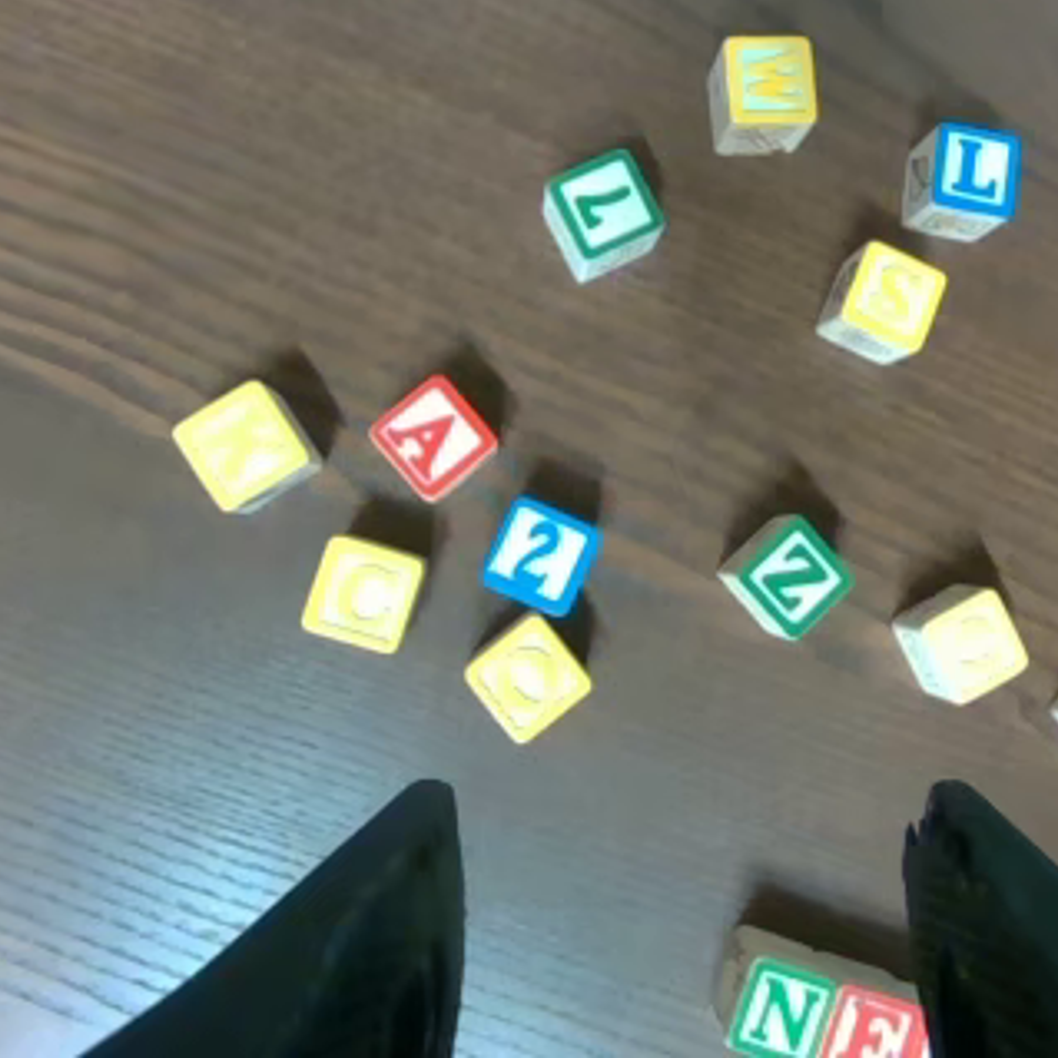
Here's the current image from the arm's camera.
How broad is the yellow-faced cube at <247, 446>?
Options: 0.03 meters | 0.02 meters | 0.05 meters | 0.01 meters
=> 0.03 meters
Tell me the width of the green-edged cube at <598, 200> in the real world.
Options: 0.11 meters | 0.06 meters | 0.03 meters
=> 0.03 meters
What's the distance to the yellow-faced cube at <247, 446> from the camera position?
Options: 0.21 meters | 0.33 meters
=> 0.33 meters
